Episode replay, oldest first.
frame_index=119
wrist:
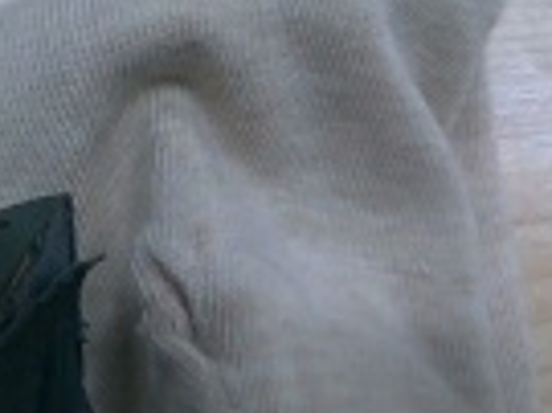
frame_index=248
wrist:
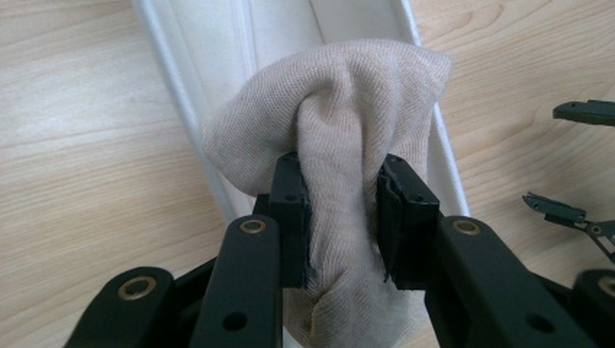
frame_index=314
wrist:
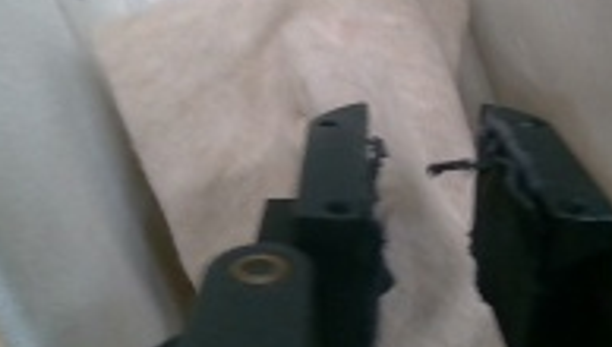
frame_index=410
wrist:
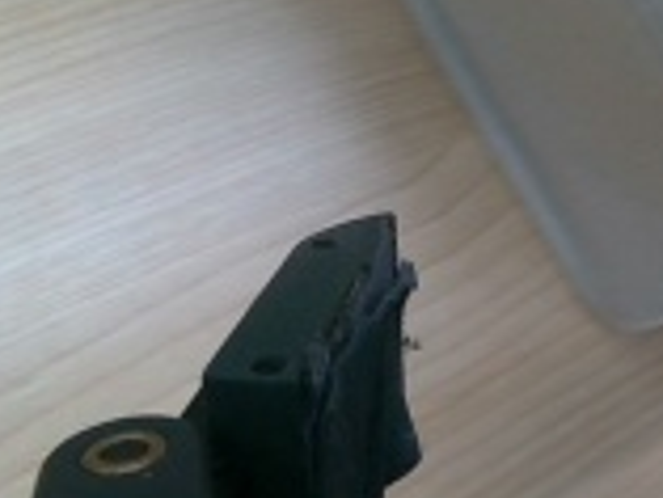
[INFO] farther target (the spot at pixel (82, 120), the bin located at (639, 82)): The spot at pixel (82, 120)
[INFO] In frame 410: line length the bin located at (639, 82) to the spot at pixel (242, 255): 9.8 cm
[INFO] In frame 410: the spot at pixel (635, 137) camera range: 14.8 cm
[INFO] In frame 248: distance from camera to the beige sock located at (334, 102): 9.3 cm
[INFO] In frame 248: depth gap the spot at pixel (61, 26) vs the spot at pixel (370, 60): 10.0 cm
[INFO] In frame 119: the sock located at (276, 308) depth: 11.4 cm
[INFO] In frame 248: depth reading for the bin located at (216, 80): 21.0 cm
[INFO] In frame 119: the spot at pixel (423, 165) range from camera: 12.3 cm
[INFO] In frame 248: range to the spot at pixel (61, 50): 19.1 cm
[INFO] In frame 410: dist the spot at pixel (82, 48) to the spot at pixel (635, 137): 12.1 cm
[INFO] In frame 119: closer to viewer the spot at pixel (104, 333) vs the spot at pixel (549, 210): The spot at pixel (104, 333)
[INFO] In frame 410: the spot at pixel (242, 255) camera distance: 20.5 cm
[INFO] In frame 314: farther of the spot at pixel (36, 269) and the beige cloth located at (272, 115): The beige cloth located at (272, 115)
